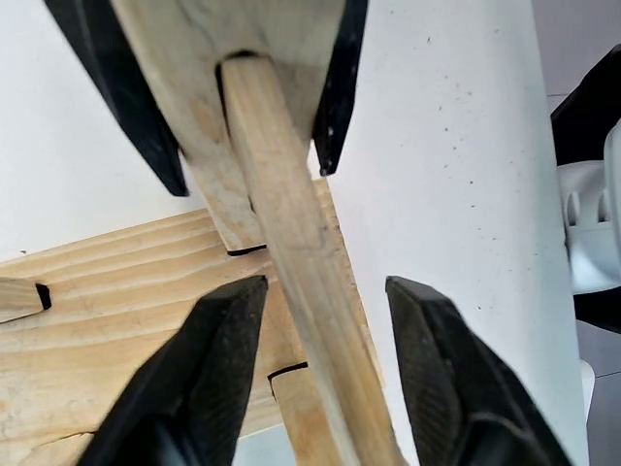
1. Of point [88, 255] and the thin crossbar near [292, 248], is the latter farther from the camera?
No
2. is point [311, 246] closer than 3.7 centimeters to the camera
No
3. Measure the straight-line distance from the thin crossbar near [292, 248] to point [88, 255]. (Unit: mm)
169
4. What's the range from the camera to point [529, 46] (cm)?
22.2
